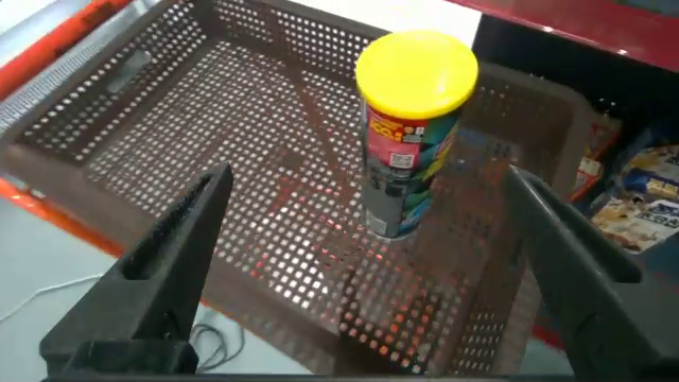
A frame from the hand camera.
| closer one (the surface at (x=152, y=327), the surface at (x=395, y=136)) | surface at (x=152, y=327) |
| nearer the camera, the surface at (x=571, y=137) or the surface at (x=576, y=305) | surface at (x=576, y=305) |
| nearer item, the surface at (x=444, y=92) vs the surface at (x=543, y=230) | surface at (x=543, y=230) |
